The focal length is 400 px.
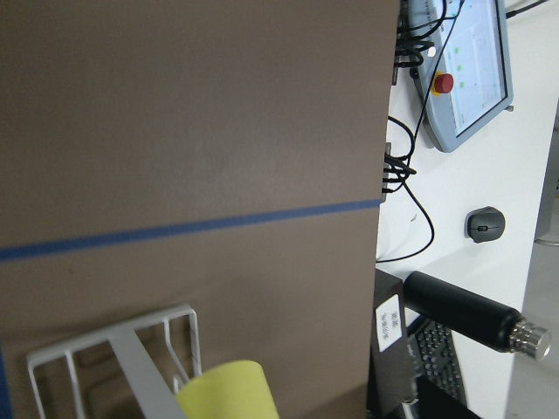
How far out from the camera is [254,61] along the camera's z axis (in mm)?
359

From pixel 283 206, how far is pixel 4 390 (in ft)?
0.899

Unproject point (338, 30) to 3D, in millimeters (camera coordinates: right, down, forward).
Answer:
(58, -177, 404)

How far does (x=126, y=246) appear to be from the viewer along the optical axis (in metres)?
0.329

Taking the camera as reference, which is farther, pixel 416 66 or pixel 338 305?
pixel 416 66

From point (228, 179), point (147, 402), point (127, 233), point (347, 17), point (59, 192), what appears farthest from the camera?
point (347, 17)

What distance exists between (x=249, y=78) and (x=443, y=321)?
525 millimetres

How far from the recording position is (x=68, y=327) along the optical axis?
31.6 cm

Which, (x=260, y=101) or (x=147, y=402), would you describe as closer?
(x=147, y=402)

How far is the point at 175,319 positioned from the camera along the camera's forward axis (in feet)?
1.202

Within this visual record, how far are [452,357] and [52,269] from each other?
2.658 ft

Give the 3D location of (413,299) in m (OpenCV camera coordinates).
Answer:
(0.233, 0.160, 0.706)

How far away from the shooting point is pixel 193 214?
357 mm

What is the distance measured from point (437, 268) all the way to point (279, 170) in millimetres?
514

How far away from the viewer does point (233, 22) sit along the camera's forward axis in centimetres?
34.0

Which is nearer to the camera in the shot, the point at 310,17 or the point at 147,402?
the point at 147,402

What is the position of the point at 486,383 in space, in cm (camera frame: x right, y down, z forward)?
(51.8, 44.1, 101.1)

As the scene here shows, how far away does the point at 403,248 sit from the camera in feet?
2.334

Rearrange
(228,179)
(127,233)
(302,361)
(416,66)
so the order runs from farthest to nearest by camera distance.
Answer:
1. (416,66)
2. (302,361)
3. (228,179)
4. (127,233)

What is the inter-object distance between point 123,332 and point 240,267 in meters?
0.120

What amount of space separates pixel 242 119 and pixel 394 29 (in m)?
0.215

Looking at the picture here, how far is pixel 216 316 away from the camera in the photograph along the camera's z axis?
39.2 centimetres

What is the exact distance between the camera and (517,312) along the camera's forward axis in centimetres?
61.1
